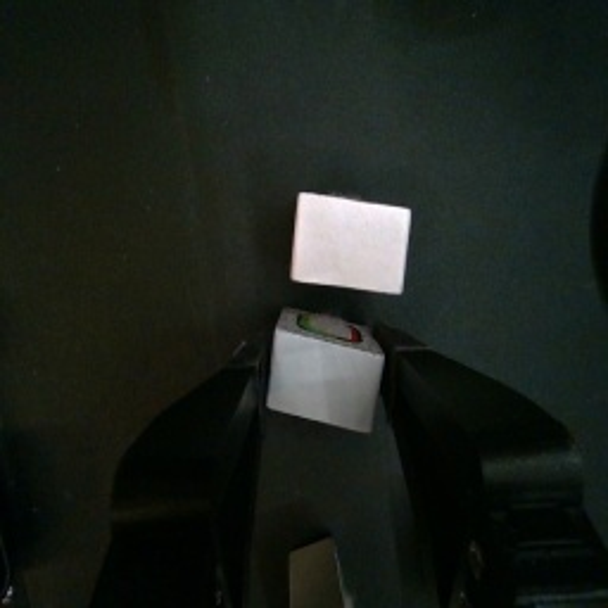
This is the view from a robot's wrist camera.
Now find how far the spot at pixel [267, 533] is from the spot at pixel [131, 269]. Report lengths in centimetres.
roughly 10.6 cm

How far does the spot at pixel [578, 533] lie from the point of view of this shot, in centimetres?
The depth is 6.9 cm.

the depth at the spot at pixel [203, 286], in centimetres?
Approximately 16.0 cm.

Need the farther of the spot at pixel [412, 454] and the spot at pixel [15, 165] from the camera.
The spot at pixel [15, 165] is farther.

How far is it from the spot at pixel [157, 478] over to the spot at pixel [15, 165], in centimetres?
Estimated: 14.2 cm.

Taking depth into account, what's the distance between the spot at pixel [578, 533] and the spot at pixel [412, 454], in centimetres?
It comes to 4.8 cm.

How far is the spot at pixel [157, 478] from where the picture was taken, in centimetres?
I'd estimate 7.1 cm.

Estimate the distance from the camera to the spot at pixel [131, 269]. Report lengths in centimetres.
It's about 15.8 cm away.

